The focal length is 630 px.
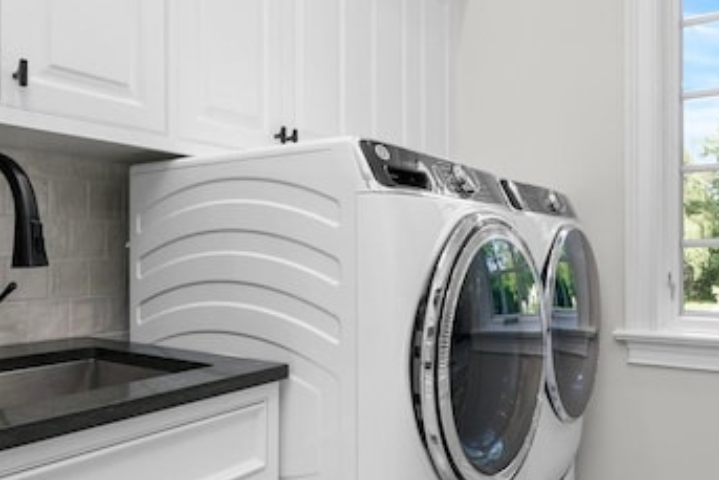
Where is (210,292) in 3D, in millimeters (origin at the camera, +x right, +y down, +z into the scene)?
(-349, 124, 1496)

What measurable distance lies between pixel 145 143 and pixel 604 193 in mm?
1690

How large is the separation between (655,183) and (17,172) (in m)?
2.03

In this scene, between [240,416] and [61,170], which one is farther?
[61,170]

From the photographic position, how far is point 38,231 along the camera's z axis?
1299 millimetres

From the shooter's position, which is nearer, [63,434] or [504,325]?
[63,434]

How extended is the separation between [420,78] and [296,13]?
0.75 metres

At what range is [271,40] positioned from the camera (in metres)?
1.78

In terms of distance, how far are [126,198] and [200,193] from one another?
1.58 feet

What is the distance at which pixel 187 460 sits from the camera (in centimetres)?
116

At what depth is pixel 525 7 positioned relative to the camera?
257 cm

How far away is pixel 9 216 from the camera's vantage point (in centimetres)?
161

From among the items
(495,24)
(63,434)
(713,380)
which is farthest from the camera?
(495,24)

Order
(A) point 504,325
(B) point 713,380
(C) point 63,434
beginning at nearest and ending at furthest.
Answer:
(C) point 63,434 < (A) point 504,325 < (B) point 713,380

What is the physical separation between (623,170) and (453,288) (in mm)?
1359

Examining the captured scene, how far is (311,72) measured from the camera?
1924mm

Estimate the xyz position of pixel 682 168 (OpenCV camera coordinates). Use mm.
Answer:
(1229, -271, 2345)

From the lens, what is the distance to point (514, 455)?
5.05 feet

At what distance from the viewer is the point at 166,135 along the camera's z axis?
1521 millimetres

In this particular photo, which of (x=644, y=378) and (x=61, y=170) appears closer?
(x=61, y=170)

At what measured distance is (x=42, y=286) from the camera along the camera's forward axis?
1680mm

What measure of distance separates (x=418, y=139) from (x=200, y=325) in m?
1.27

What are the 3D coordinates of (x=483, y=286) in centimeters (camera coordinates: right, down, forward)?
(28, 10, 140)
